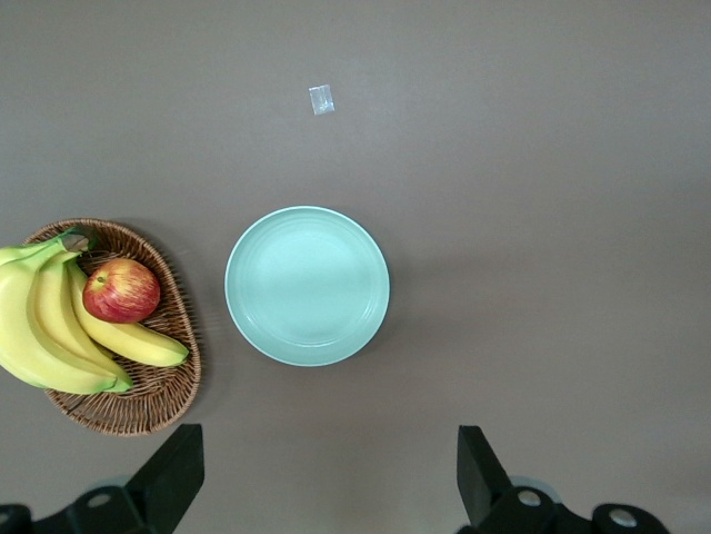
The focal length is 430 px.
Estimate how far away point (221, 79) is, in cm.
49.2
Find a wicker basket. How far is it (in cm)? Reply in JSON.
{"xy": [167, 384], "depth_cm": 55.5}
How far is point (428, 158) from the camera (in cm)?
51.0
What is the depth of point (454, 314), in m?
0.55
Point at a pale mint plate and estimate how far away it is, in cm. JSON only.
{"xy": [306, 285], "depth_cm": 53.7}
